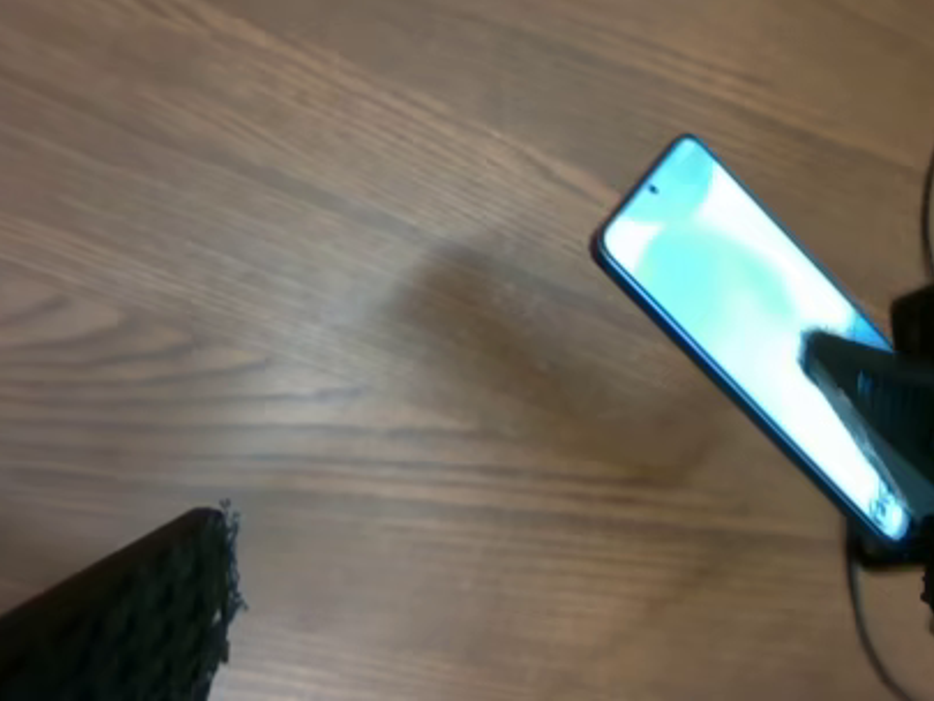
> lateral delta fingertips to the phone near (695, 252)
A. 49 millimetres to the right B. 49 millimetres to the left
A
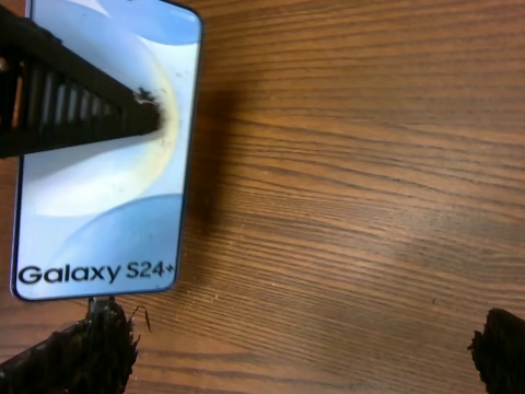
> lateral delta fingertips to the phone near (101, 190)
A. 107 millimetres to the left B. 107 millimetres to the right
A
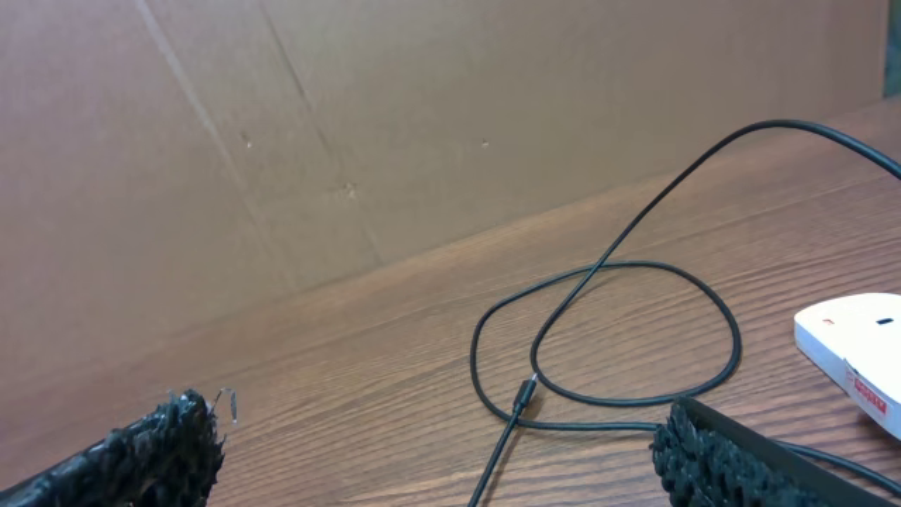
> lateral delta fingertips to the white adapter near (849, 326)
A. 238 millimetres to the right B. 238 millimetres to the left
A
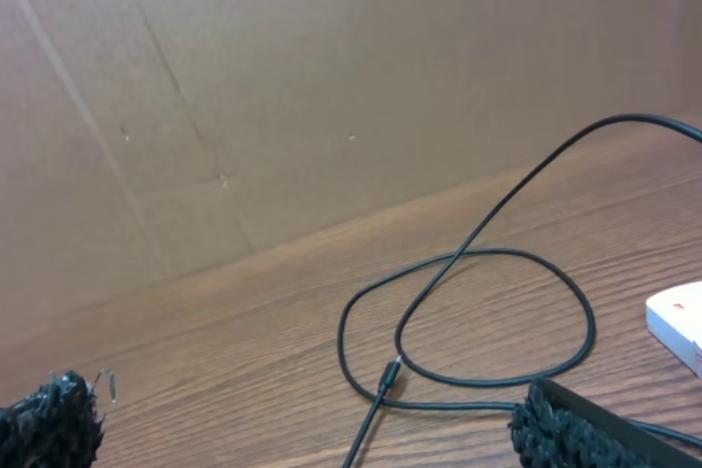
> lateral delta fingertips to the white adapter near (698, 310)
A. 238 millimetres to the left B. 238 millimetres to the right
B
